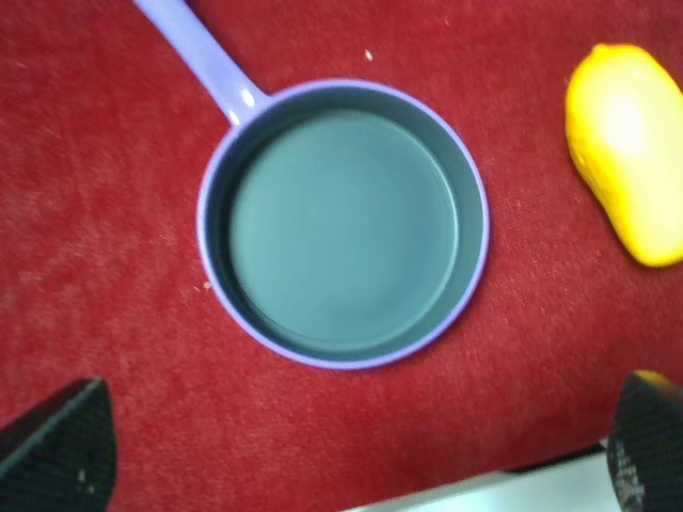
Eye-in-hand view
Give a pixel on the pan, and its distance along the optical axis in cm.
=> (344, 223), 35.8 cm
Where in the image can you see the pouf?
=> No pouf in this image
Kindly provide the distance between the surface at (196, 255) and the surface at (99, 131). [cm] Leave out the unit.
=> 8.3
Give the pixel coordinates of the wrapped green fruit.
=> Not in frame
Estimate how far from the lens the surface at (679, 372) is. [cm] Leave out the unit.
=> 38.0
